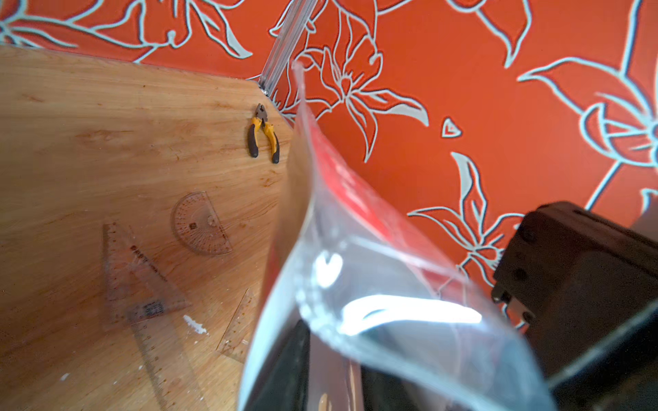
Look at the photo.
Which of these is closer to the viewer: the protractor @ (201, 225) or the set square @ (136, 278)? The set square.
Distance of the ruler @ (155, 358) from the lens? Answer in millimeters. 216 mm.
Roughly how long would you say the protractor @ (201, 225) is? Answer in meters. 0.087 m.
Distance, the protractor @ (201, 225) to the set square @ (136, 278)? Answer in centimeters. 8.9 cm.
